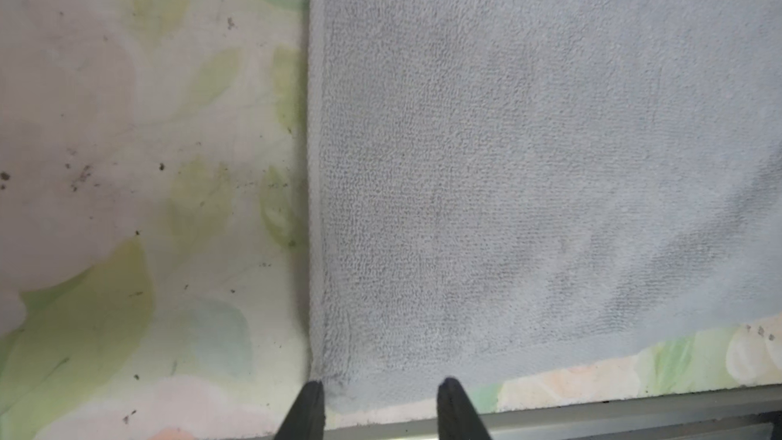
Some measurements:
- where's the large plain grey terry towel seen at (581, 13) from the tool tip, lateral vertical and depth
- 3.5 in to the right, then 2.8 in up, then 4.8 in forward
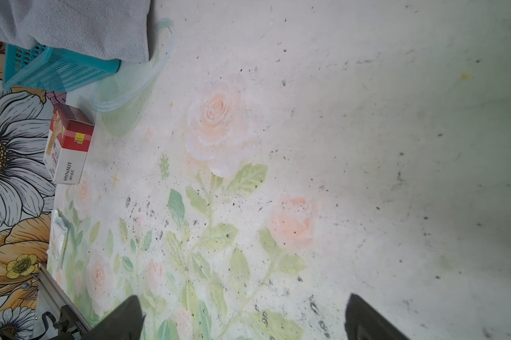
- where's the grey towel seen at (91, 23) from the tool tip, lateral vertical and depth
- 8.3 in to the left, then 5.9 in up, then 11.9 in forward
